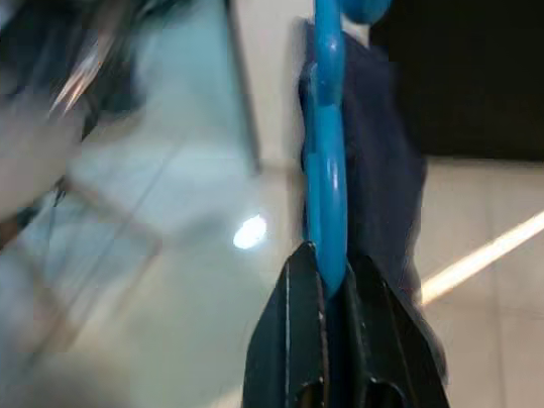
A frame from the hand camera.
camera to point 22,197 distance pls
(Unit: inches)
The camera is 34.3in from point 22,197.
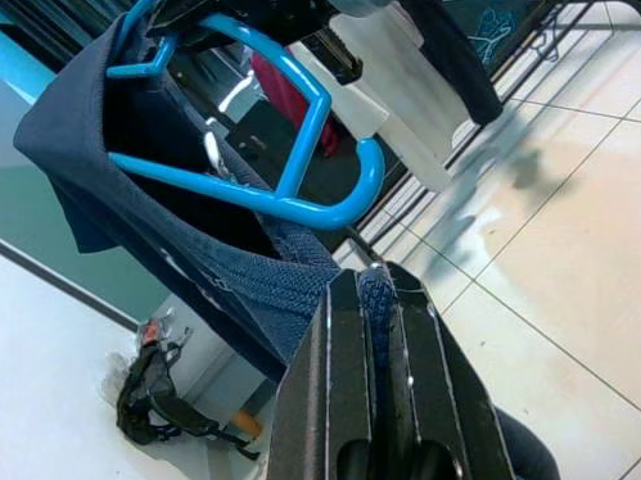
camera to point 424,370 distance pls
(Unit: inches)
The camera is 3.0in from point 424,370.
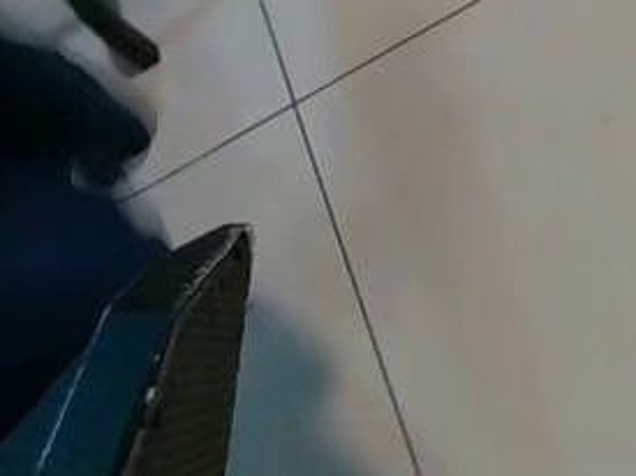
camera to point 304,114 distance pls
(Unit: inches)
The camera is 33.3in from point 304,114.
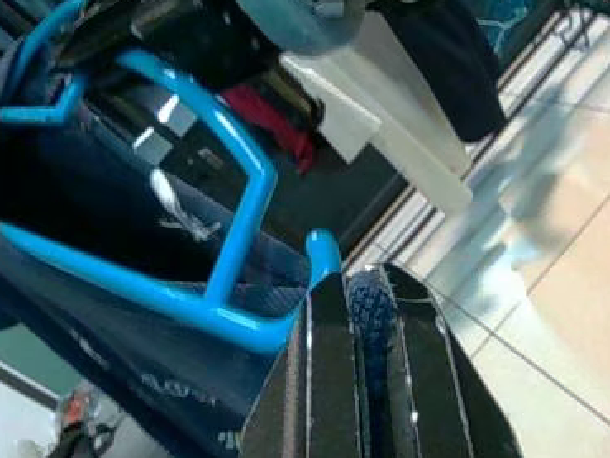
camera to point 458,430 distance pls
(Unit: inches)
The camera is 2.9in from point 458,430.
